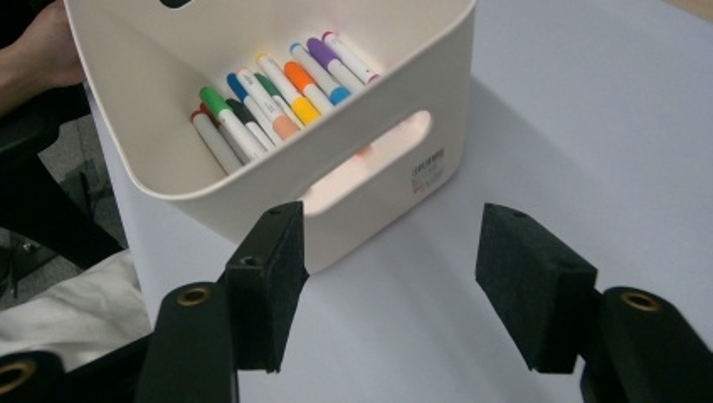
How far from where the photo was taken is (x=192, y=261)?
0.300 meters

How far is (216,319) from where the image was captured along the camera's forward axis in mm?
61

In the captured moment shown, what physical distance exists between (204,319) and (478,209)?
0.235 m

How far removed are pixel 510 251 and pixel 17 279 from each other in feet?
5.531

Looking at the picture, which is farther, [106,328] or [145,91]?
[106,328]

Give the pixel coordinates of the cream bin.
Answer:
(370, 158)

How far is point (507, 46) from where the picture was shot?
1.075 ft

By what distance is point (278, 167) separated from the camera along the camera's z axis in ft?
0.484

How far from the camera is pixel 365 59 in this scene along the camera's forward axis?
13.44 inches

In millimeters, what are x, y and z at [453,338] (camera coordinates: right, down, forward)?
(62, 87, 232)

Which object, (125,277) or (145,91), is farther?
(125,277)

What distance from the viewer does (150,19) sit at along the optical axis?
1.010ft

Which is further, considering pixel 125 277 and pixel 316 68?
pixel 125 277

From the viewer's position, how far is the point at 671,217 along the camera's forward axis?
235mm

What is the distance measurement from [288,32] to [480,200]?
256mm

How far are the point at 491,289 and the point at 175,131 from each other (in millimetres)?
245

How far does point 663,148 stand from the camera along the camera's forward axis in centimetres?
25.5

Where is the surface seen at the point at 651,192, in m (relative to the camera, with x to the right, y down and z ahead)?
(0.199, -0.006, 0.244)
